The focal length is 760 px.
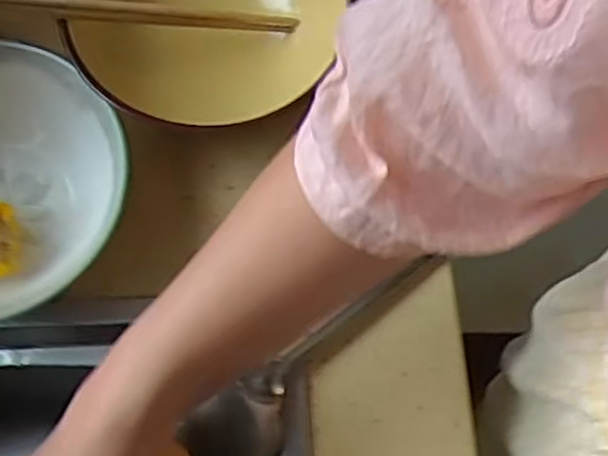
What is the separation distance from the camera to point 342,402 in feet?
1.52

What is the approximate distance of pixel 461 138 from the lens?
0.896 feet

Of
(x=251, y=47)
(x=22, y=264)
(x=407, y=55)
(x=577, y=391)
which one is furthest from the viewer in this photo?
(x=251, y=47)

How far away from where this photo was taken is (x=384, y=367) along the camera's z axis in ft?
1.55

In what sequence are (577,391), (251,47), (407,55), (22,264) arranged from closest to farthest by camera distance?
1. (407,55)
2. (577,391)
3. (22,264)
4. (251,47)

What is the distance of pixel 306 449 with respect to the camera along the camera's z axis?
44.8 cm

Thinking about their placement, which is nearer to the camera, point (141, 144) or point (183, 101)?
point (141, 144)

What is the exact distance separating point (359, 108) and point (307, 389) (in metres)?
0.23

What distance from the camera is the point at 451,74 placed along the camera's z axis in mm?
260

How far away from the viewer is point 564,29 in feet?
0.74

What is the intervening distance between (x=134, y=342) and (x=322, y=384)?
0.17 m

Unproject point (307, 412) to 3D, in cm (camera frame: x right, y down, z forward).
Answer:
(0.2, 10.9, 45.6)

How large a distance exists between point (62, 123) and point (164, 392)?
20.9 cm

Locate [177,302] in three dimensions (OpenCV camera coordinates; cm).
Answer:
(-5.4, 3.2, 32.4)

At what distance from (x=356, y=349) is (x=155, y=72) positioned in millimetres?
225

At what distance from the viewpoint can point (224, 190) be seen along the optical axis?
496 mm

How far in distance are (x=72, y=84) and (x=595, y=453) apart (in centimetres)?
34.7

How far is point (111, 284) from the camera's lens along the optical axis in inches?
18.47

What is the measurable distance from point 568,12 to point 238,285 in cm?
16.8

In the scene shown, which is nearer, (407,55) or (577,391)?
(407,55)

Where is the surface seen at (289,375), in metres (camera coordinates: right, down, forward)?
(-0.009, 0.086, 0.450)

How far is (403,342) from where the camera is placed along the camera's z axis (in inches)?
18.68
